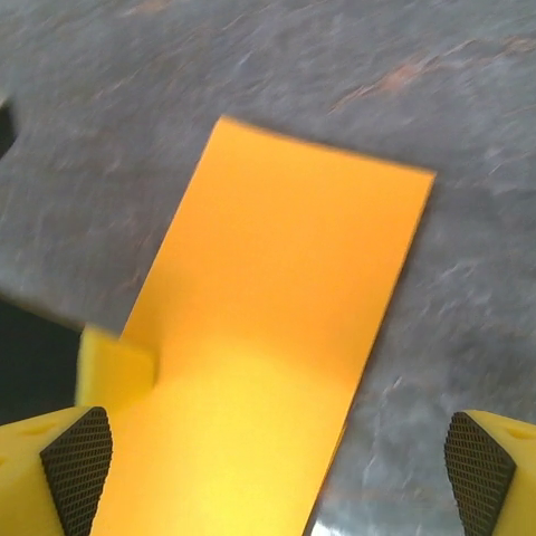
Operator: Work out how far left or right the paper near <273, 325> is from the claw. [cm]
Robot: 0.2 centimeters left to line up with the paper near <273, 325>.
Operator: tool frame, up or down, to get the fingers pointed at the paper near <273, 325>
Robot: For pointing at the paper near <273, 325>, the required vertical shift in the gripper frame is down.
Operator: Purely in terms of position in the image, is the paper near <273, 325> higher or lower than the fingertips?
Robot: In the image, the paper near <273, 325> appears higher than the fingertips.
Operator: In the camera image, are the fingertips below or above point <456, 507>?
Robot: The fingertips appear above point <456, 507> in the camera image.
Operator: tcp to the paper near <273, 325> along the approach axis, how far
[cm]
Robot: Roughly 8.3 centimeters.
